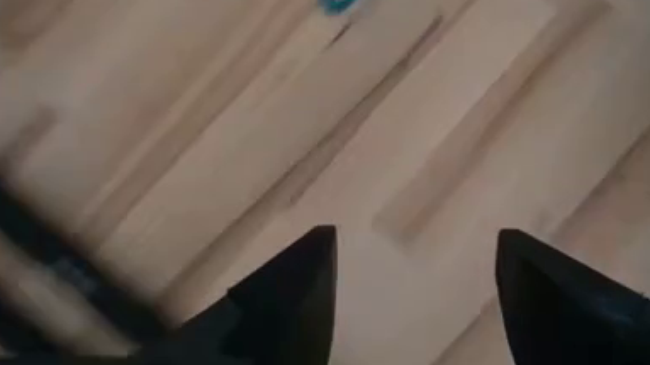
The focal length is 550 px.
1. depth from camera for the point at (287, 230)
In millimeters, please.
Roughly 352 mm.
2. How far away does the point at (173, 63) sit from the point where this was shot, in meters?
Roughly 0.345 m.
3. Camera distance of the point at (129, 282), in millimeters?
Roughly 361 mm.
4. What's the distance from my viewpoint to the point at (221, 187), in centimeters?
Roughly 35.1 cm.
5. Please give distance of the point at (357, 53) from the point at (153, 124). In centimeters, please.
Roughly 13.4 cm.
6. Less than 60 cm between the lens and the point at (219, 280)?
Yes.
